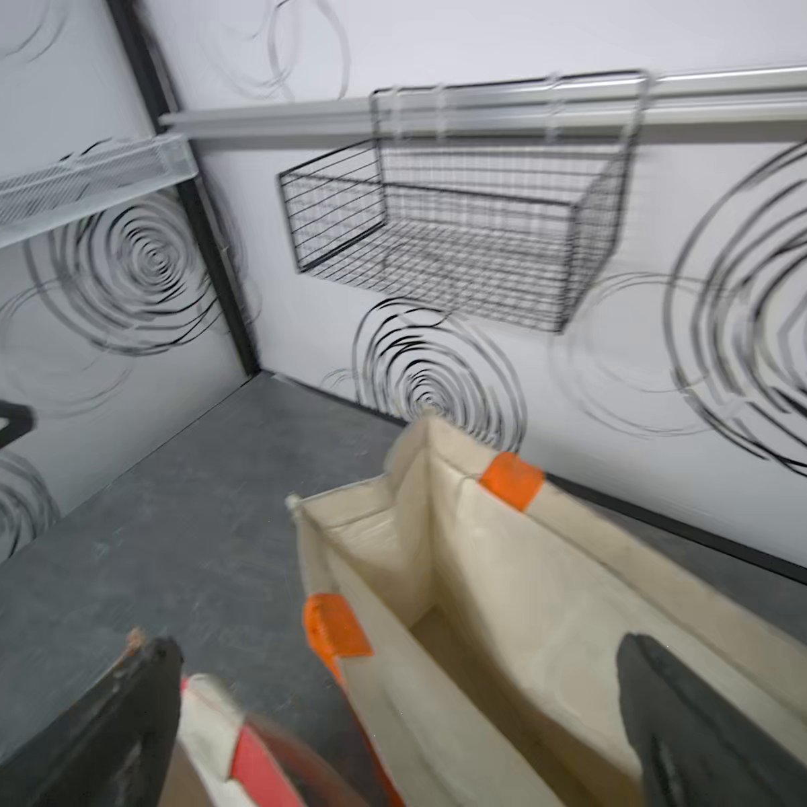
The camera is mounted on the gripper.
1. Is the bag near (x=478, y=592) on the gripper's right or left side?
right
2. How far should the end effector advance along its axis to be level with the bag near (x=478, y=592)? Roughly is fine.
19 centimeters
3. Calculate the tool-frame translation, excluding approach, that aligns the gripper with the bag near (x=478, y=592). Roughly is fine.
right by 6 centimeters / down by 19 centimeters
